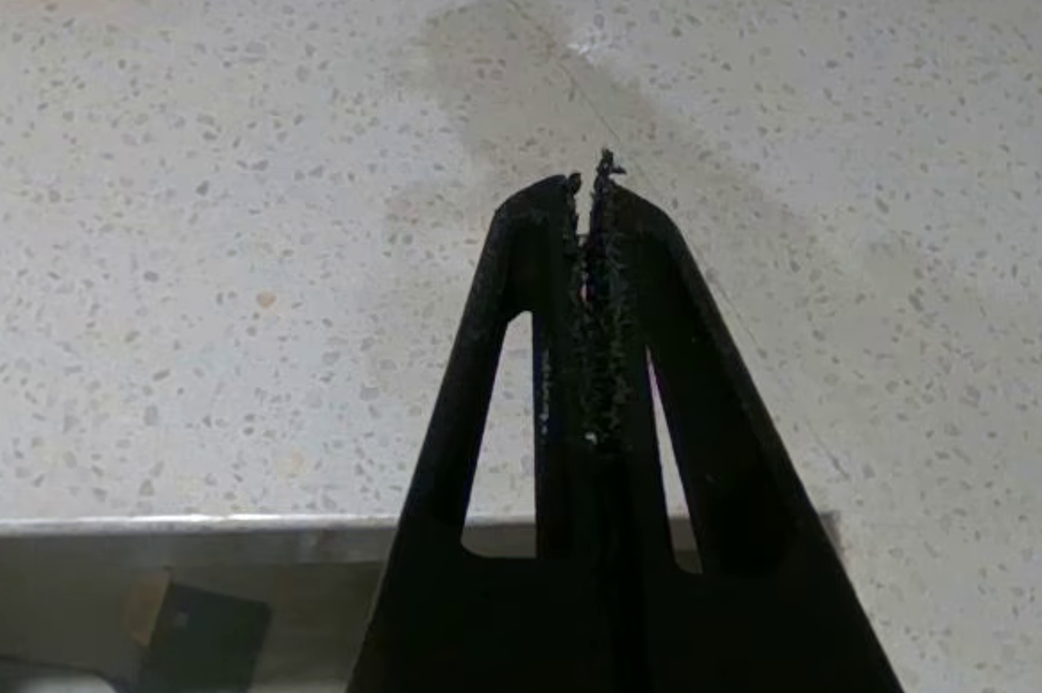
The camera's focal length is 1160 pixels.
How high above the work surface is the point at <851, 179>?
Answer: 0 millimeters
